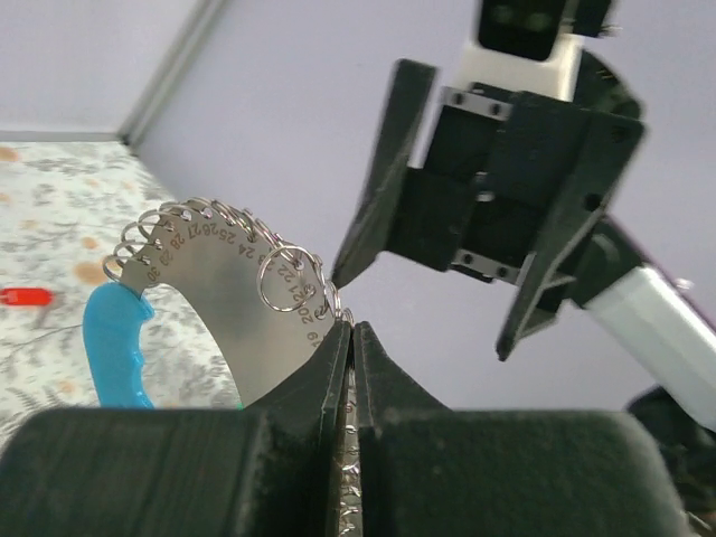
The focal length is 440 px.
Input: How far does the camera sit from the spot at (415, 346)?
Output: 0.805m.
Input: How far away does the spot at (207, 45) sit from the point where this was shot?
Output: 0.750m.
Input: Under 0.03m from the camera, the spot at (318, 503)? (Y/N)
Output: N.
Input: How far off is the spot at (670, 196) from whoever took this picture?
Output: 0.614m.
Input: Work out whether the spot at (376, 319) or the spot at (547, 237) is the more distant one.
Output: The spot at (376, 319).
